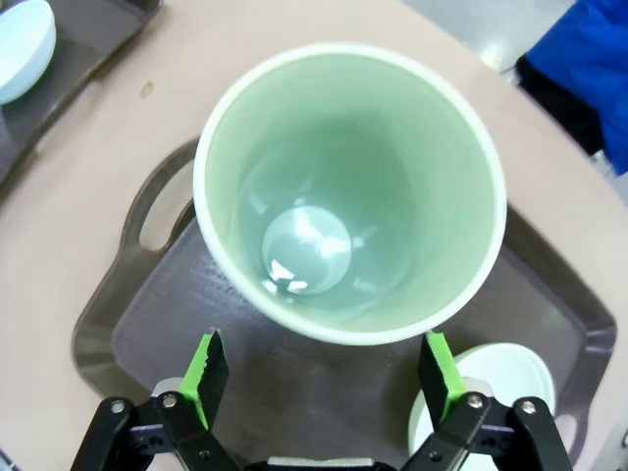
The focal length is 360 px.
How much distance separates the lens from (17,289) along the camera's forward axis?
0.221 meters

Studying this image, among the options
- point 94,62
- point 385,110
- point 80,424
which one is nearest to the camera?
point 385,110

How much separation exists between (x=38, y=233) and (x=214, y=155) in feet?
0.794

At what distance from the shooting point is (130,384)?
0.709 ft

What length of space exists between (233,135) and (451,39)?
1.016 feet

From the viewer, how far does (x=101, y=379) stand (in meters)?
0.203

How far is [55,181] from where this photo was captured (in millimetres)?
238

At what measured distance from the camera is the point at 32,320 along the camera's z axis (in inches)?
8.66

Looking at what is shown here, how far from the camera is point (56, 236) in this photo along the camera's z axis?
0.232 meters

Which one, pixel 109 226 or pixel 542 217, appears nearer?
pixel 109 226

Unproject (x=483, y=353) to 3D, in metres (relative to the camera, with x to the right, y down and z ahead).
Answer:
(0.108, 0.072, 0.204)

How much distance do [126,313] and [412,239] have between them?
20.0 cm

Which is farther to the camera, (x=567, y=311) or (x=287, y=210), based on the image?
(x=567, y=311)

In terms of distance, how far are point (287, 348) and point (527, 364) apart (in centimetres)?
17.0

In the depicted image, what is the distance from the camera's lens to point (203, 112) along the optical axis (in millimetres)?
261

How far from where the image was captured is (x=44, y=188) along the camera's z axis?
23.6cm

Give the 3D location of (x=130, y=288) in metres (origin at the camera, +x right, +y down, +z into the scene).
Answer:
(-0.129, 0.033, 0.225)
